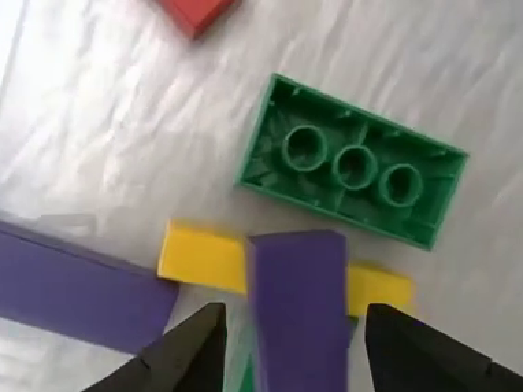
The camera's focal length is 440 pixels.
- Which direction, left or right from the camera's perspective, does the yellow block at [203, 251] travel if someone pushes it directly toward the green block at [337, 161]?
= right
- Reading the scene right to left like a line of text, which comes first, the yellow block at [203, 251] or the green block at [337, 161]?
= the green block
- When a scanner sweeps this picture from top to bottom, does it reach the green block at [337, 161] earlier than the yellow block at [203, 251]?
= yes
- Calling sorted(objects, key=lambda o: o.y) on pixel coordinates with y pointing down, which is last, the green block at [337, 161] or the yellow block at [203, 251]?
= the yellow block
